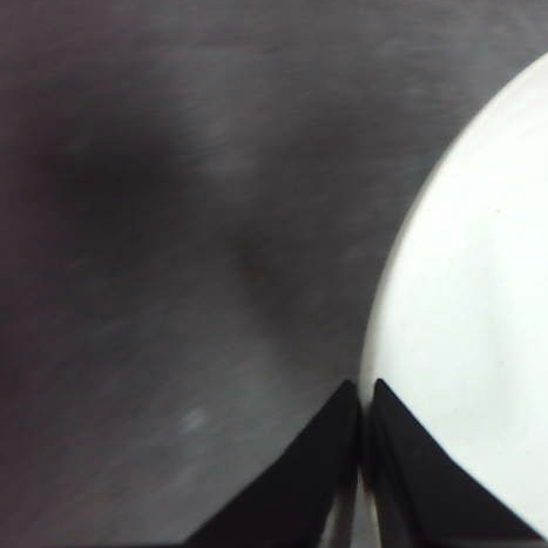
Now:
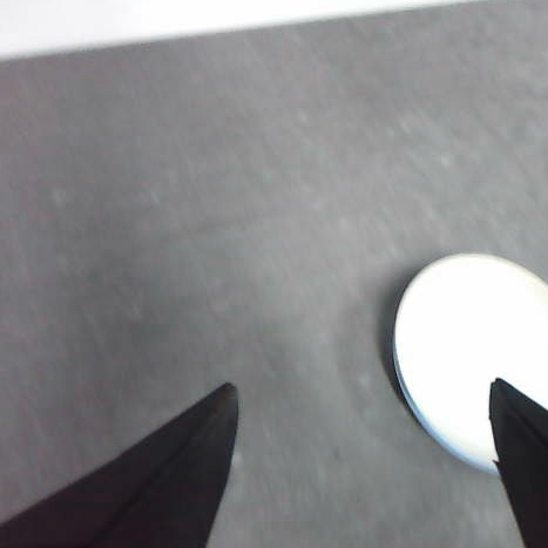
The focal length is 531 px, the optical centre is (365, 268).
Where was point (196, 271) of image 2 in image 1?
[181, 102]
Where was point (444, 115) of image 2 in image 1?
out of view
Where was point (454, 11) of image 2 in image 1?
out of view
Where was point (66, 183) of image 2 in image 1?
out of view
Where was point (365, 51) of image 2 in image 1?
out of view
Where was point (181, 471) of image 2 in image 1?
on the gripper
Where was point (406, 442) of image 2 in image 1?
hidden
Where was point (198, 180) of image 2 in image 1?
out of view
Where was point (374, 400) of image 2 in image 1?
hidden
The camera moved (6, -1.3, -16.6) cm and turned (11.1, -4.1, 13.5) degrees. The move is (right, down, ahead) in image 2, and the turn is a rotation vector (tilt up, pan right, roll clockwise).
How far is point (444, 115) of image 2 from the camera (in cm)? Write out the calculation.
Same point in image 1: out of view, so can't triangulate
Estimated depth ≈ 70.8 cm
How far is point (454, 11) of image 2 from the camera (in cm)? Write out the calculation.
Same point in image 1: out of view, so can't triangulate
Estimated depth ≈ 84.5 cm
